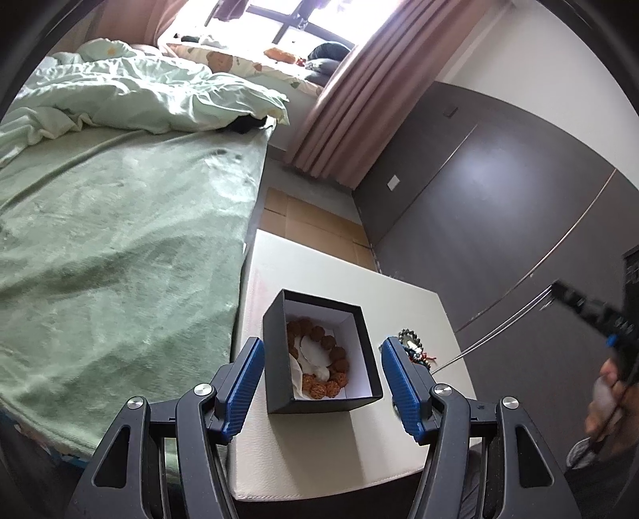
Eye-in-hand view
> What is the true 3D distance from the spot at <276, 274> to the spot at <392, 422>? Roughly is fine. Spell it out.
twenty-six centimetres
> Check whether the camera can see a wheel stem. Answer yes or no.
no
> Does this frame include the box? Answer yes or no.
yes
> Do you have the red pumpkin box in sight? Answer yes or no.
no
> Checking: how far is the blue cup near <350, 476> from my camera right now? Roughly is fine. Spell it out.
not in the image
